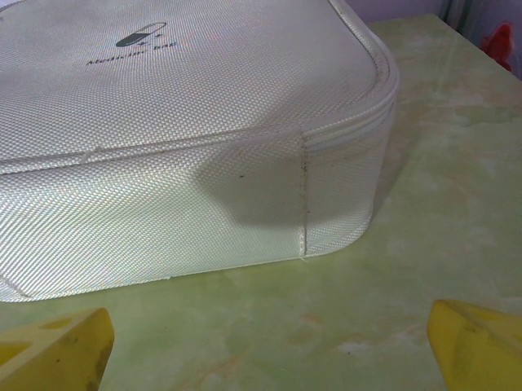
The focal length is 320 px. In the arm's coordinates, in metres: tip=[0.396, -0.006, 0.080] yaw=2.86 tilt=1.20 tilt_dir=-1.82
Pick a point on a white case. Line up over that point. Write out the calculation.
White case: pixel (183, 136)
Where the gripper would land: (283, 381)
Error right in the picture ≈ -0.030 m
Error up in the picture ≈ 0.063 m
Picture right, in the arm's axes = (cos(yaw), sin(yaw)) = (cos(2.86), sin(2.86)) = (-0.961, 0.278)
Picture up, in the arm's axes = (-sin(yaw), cos(yaw)) = (-0.278, -0.961)
Move = error right × picture right + error up × picture up = -0.030 × (-0.961, 0.278) + 0.063 × (-0.278, -0.961) = (0.011, -0.069) m
New position = tip + move = (0.396, -0.006) + (0.011, -0.069) = (0.407, -0.075) m
Distance to move = √(0.011² + (-0.069)²) = 0.070 m
Lined up before moving (within 0.02 m)? 0.070 ≥ 0.02, so no
